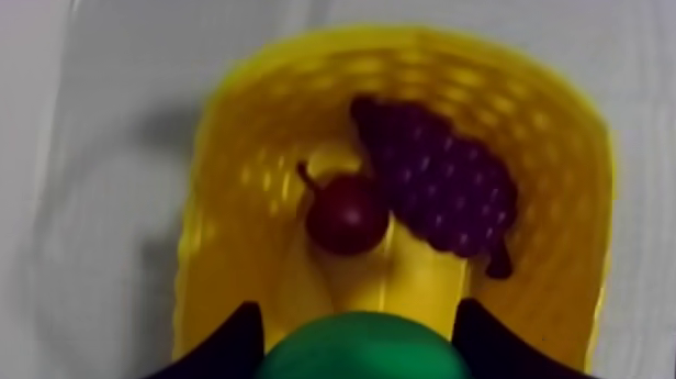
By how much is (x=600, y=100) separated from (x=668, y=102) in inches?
2.75

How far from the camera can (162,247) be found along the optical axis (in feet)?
1.031

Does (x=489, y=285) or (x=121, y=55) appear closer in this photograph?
(x=489, y=285)

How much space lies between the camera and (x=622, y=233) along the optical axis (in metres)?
0.265

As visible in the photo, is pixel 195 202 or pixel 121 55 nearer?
pixel 195 202

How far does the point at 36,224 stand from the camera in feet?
1.102

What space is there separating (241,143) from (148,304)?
0.179 meters

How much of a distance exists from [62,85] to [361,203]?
0.315 m

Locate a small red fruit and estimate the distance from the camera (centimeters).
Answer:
(346,214), 24.7 centimeters

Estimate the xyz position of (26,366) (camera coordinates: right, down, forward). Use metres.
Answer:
(-0.315, 0.175, 0.314)

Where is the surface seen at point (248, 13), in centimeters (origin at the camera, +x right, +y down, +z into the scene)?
(-7.2, -14.0, 31.4)

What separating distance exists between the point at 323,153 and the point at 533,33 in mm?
182

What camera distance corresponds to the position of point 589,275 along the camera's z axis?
16.9 cm

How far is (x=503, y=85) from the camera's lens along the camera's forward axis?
0.198 meters

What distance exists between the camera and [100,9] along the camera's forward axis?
33.7cm

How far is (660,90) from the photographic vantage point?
0.263m

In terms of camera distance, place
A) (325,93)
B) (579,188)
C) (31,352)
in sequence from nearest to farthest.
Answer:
(579,188)
(325,93)
(31,352)

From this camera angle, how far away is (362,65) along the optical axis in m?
0.215
